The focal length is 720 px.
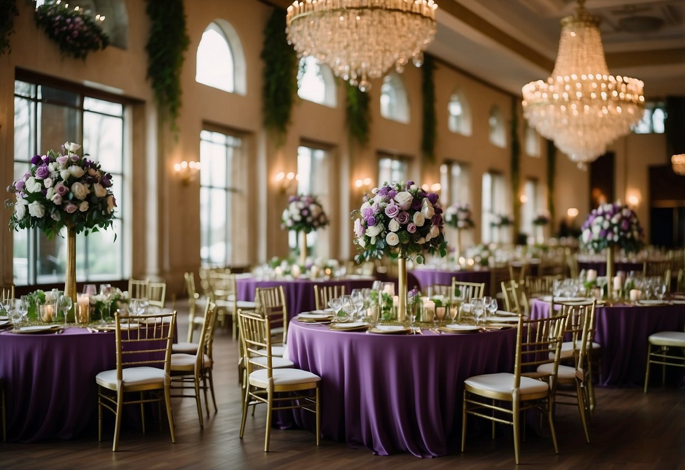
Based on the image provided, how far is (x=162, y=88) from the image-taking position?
11352 millimetres

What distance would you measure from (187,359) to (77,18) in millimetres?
6143

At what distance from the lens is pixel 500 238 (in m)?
22.7

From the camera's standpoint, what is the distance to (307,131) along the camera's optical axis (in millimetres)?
14602

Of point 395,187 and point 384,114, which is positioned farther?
point 384,114

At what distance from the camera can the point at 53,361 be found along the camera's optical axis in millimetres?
5059

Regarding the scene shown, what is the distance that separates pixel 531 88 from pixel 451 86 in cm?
838

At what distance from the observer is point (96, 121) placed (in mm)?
10859

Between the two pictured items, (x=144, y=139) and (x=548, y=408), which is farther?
(x=144, y=139)

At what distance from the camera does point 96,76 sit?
406 inches

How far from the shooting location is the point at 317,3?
312 inches

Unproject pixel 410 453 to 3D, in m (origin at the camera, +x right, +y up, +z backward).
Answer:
(0.46, -1.48, -4.87)

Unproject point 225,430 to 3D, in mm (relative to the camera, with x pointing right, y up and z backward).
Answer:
(-886, -1479, -5453)

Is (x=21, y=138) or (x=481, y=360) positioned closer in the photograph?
(x=481, y=360)

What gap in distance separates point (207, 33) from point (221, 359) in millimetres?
6745

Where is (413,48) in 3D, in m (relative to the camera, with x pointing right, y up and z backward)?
(0.81, 2.15, -8.30)

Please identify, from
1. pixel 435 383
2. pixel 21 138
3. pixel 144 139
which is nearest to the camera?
pixel 435 383

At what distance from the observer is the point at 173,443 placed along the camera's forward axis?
5094 mm

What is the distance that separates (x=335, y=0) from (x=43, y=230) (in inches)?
158

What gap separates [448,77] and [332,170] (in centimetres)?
569

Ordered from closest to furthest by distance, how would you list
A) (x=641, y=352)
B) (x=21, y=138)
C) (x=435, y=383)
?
(x=435, y=383), (x=641, y=352), (x=21, y=138)

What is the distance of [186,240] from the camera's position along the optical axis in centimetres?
1220

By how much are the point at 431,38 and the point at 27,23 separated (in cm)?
521
